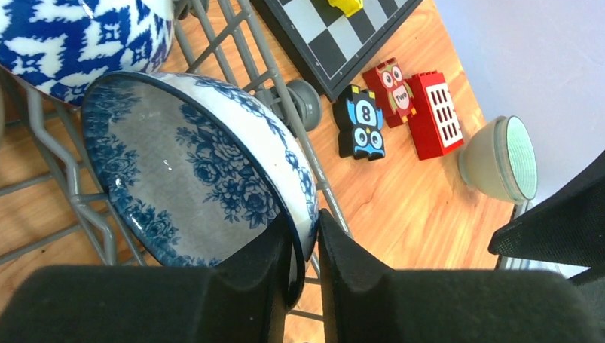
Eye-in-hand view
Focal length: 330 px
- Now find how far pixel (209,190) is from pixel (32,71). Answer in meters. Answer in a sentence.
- Pixel (32,71) and pixel (209,190) sit about 0.088 m from each other.
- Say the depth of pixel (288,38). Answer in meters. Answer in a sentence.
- From the lens, pixel (288,38) is about 0.265 m away.
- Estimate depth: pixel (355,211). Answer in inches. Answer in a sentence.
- The estimated depth of pixel (355,211) from the camera is 12.1 in.
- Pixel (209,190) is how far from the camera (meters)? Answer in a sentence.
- In camera coordinates, pixel (209,190) has a depth of 0.173 m.
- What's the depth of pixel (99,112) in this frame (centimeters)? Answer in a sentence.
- The distance between the lens and pixel (99,112) is 13.6 cm.
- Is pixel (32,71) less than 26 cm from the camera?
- Yes.
